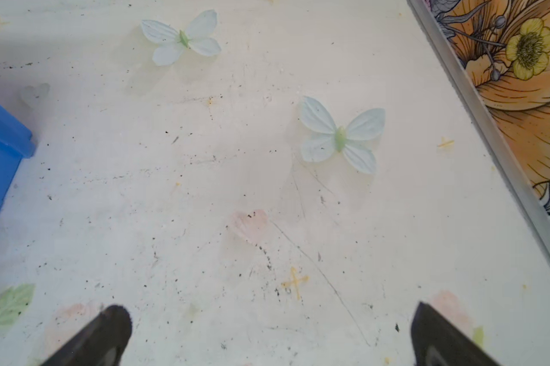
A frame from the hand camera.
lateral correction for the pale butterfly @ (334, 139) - right
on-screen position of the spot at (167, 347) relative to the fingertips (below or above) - below
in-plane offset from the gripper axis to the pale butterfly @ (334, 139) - right by 79 millimetres, down by 48 millimetres
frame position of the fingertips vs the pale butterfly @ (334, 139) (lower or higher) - lower
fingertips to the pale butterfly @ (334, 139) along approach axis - 239 millimetres
